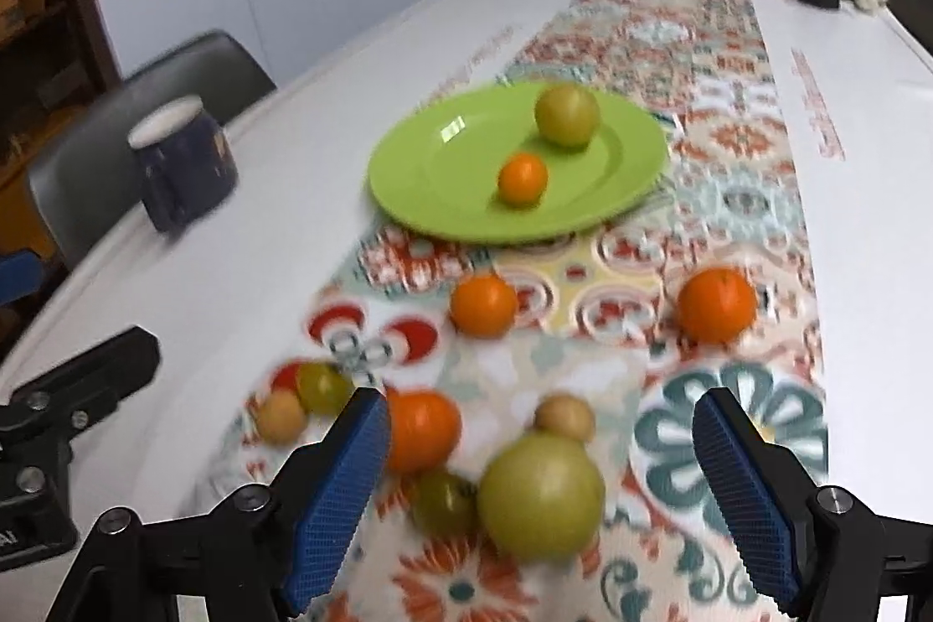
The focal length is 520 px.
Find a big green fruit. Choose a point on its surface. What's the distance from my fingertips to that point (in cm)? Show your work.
Where the fingertips would meet: at (546, 396), depth ≈ 12.9 cm
Big green fruit: at (564, 109), depth ≈ 35.8 cm
Ahead = object depth - fingertip depth = 35.8 - 12.9 = 22.9 cm
Right of the fingertips ≈ 1.5 cm
Down from the fingertips ≈ -13.9 cm
Straight-line distance = √(ahead² + right² + down²) = √(22.9² + 1.5² + (-13.9)²) = 26.8 cm
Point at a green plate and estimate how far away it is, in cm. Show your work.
Pixel: (434, 170)
Opposite edges: (368, 180), (666, 147)
Apparent span = √((666 - 368)² + (180 - 147)²) = 300 px
True span ≈ 21.2 cm
Depth = focal length × true span / apparent span = 520 × 21.2 / 300 = 36.7 cm
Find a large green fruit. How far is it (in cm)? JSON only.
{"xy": [541, 491], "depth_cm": 16.1}
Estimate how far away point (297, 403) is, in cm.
21.6
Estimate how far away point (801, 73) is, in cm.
50.4
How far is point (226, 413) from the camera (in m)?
0.231
